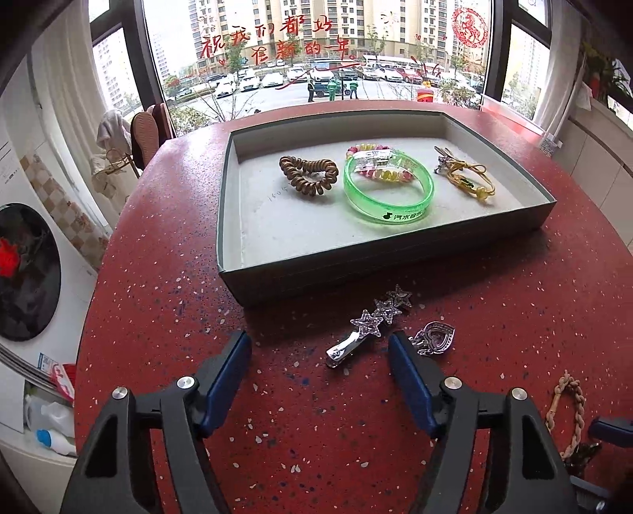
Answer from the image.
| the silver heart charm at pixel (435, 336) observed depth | 12 cm |
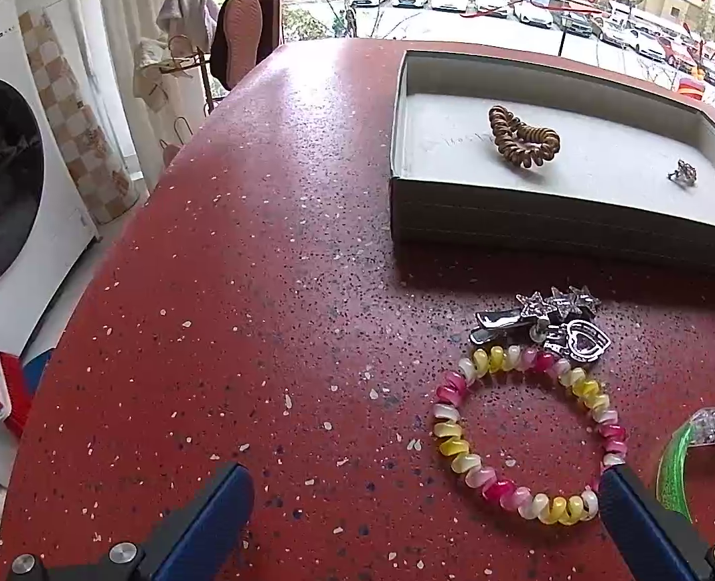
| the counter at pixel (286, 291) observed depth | 18 cm |
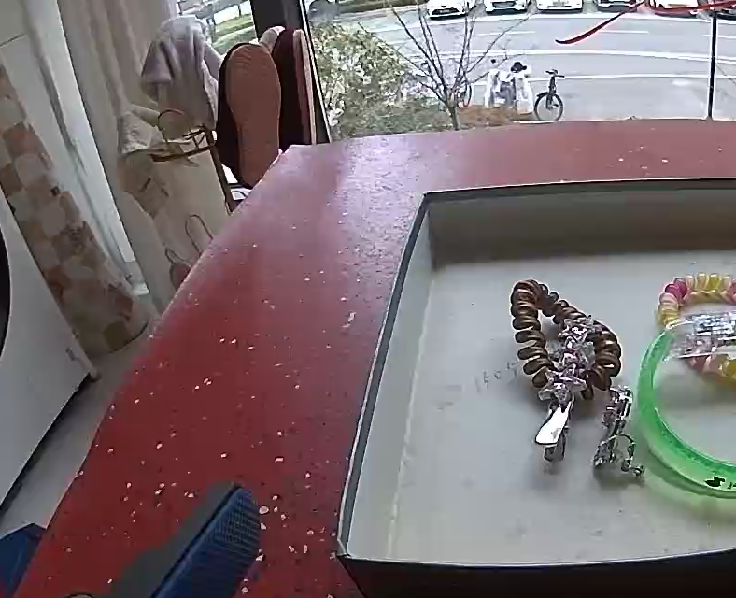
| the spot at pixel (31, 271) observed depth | 108 cm |
